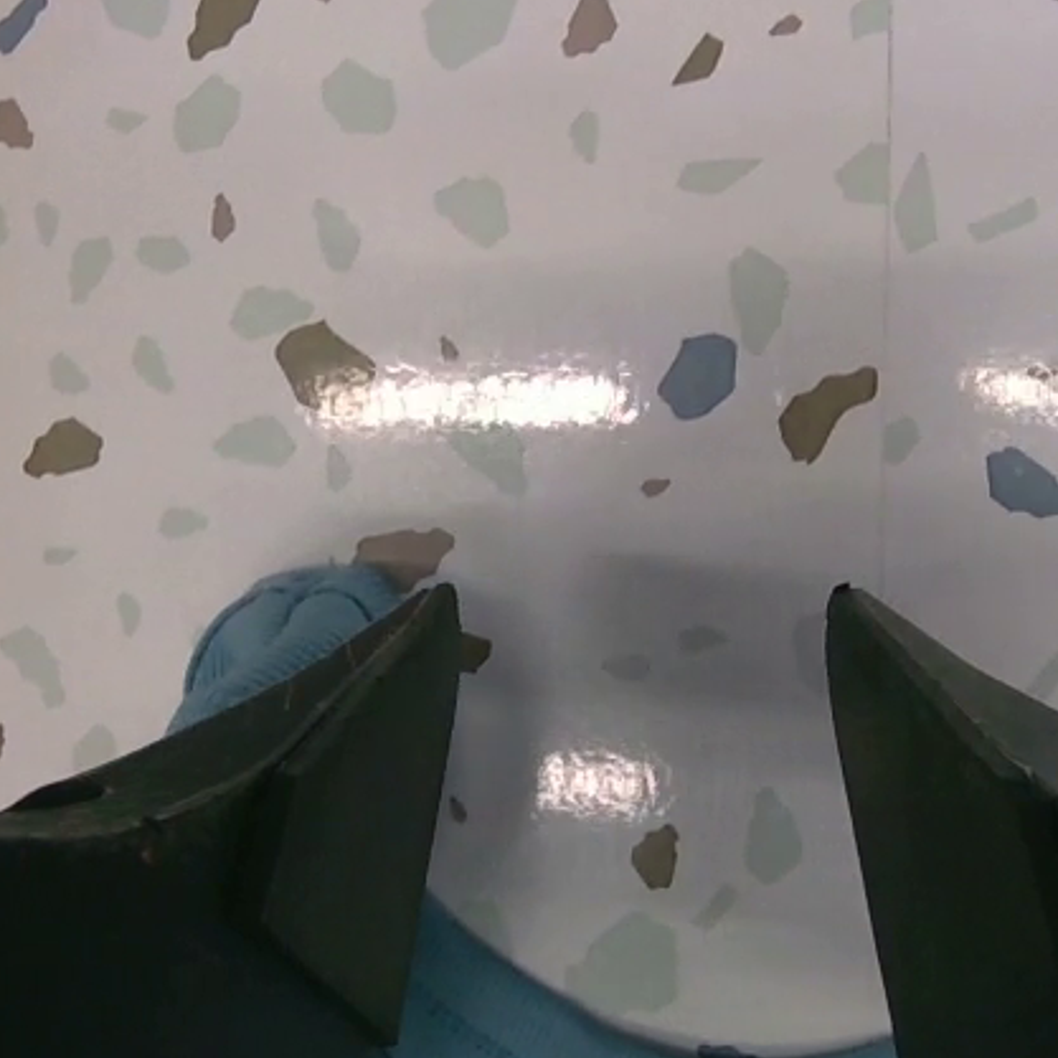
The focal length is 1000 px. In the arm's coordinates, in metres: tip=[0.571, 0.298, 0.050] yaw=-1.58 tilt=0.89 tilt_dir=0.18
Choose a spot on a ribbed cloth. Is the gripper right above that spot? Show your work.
Ribbed cloth: pixel (480, 1023)
Where the gripper would land: (676, 593)
Error right in the image ≈ -0.038 m
Error up in the image ≈ -0.083 m
Image right, in the arm's axes = (cos(yaw), sin(yaw)) = (cos(-1.58), sin(-1.58)) = (-0.009, -1.000)
Image up, in the arm's axes = (-sin(yaw), cos(yaw)) = (1.000, -0.009)
Move = error right × image right + error up × image up = -0.038 × (-0.009, -1.000) + (-0.083) × (1.000, -0.009) = (-0.083, 0.039) m
New position = tip + move = (0.571, 0.298) + (-0.083, 0.039) = (0.488, 0.337) m
Distance to move = √((-0.083)² + 0.039²) = 0.092 m
Lined up (within 0.02 m)? 0.092 ≥ 0.02, so no
